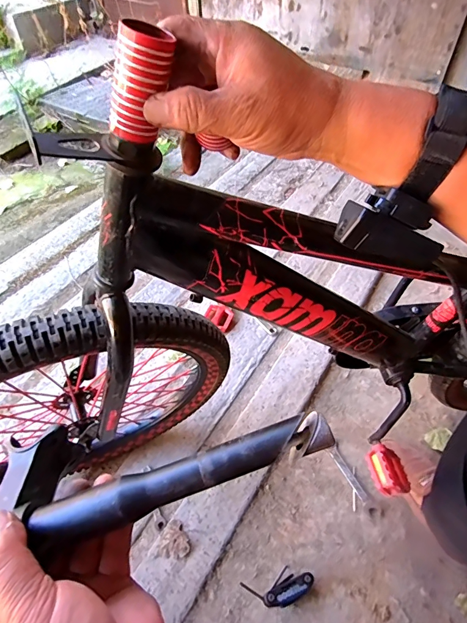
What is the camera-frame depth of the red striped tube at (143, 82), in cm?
23.3
